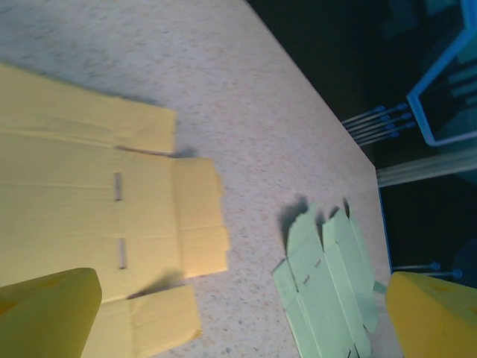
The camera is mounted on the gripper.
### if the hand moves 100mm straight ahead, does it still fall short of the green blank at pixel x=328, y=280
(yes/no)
Yes.

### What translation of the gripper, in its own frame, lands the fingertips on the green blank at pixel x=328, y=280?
It's 125mm to the right, 250mm down and 243mm forward.

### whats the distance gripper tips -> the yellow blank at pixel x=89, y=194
Estimated at 135mm.

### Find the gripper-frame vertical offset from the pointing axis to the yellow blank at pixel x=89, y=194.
The gripper should go 20mm down.

